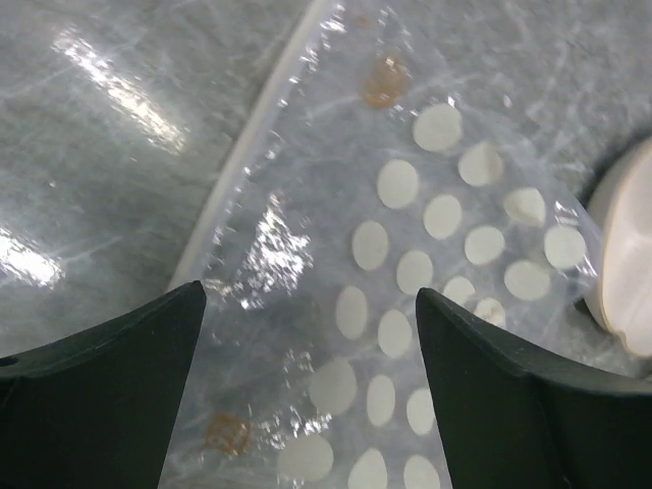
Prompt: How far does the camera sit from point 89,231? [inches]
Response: 6.9 in.

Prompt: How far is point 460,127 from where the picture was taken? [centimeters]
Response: 26.0 cm.

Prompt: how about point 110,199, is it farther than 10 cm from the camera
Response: Yes.

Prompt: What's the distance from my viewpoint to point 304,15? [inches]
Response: 7.9 in.

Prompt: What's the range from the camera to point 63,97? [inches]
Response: 6.4 in.

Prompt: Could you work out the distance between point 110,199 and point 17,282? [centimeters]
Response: 5.1 cm.

